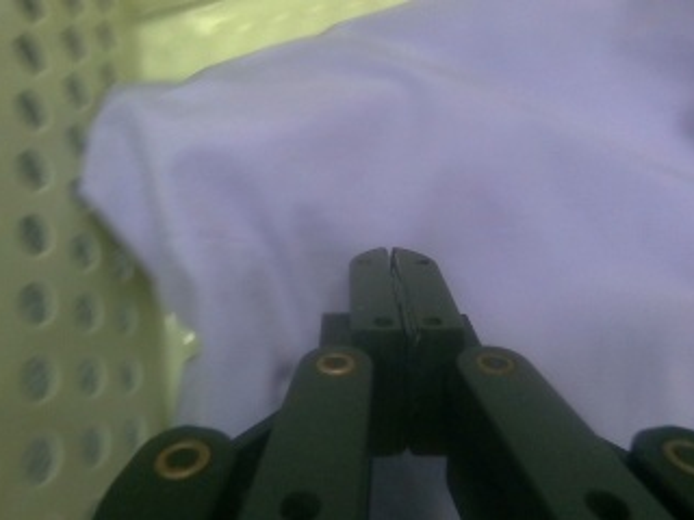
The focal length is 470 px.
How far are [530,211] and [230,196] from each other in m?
0.068

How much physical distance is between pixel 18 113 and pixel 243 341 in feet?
0.225

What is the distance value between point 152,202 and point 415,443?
0.070 meters

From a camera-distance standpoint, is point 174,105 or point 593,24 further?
point 593,24

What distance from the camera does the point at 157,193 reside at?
9.7 cm

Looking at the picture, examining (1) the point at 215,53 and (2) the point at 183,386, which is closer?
(2) the point at 183,386

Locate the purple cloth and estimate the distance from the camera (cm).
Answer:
(554, 163), 11.3 cm

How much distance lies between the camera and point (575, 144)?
11.5 cm

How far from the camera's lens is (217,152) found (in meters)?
0.100

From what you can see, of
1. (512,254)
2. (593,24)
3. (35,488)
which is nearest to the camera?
(35,488)

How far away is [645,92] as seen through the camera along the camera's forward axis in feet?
0.395

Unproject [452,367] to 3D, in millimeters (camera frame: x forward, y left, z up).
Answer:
(73, -16, -17)

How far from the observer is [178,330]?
140 millimetres

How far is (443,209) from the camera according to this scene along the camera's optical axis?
0.111 meters

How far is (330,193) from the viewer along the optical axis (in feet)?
0.354

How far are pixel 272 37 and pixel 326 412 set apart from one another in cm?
14.2

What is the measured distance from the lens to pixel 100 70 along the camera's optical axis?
136 mm

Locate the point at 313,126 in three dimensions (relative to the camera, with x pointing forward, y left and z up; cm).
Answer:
(10.9, 0.8, 3.1)
